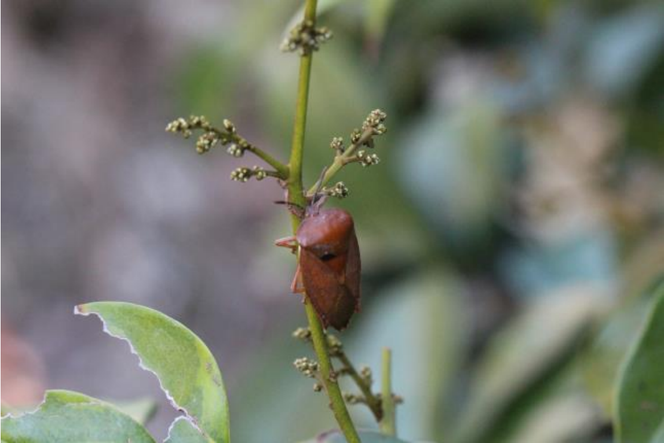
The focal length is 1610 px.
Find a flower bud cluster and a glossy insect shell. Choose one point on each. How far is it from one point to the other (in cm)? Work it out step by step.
Flower bud cluster: at (210, 135), depth ≈ 32.0 cm
Glossy insect shell: at (330, 265), depth ≈ 33.9 cm
Gap in the image plane ≈ 3.5 cm
Depth gap = 33.9 − 32.0 = 1.9 cm
Distance = √(gap in the image plane² + depth gap²) = √(3.5² + 1.9²) = 4.0 cm
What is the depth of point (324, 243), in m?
0.33
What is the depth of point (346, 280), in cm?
34.0
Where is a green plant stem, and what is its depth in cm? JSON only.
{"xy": [387, 396], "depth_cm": 36.0}
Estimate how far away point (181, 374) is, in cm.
33.6
